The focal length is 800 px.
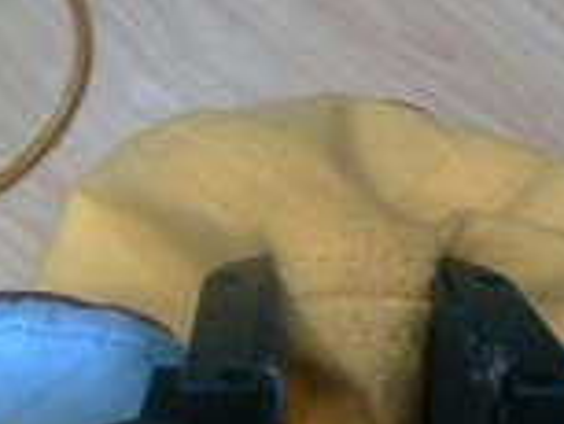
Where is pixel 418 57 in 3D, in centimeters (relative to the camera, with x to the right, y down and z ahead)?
(5.5, -6.2, 33.2)

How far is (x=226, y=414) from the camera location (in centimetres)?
7.4

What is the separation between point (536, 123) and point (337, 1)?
96mm

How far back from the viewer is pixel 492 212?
0.127 metres

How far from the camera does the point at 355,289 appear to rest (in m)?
0.104

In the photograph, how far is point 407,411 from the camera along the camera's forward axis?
0.097 m

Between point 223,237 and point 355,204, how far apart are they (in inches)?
0.81

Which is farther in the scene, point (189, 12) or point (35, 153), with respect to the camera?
point (189, 12)

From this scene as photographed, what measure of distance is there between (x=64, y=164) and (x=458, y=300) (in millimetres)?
234

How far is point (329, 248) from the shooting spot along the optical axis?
109 millimetres

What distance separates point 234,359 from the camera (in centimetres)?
7.7

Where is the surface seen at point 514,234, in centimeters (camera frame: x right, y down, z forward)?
(3.4, 0.4, 11.9)

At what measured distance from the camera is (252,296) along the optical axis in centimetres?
9.2

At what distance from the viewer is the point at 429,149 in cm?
13.8

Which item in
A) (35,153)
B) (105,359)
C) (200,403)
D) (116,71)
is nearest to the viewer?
(200,403)

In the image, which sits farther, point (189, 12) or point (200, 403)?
point (189, 12)

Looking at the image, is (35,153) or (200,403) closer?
(200,403)

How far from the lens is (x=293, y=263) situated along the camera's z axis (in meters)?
0.109

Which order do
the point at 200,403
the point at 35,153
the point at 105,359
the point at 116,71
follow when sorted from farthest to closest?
the point at 116,71
the point at 35,153
the point at 105,359
the point at 200,403

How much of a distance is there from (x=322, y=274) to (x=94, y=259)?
0.047 m

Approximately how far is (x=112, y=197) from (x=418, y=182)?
0.050 m

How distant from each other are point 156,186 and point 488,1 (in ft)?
0.842

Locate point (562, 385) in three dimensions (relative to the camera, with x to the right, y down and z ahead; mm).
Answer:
(26, 16, 74)
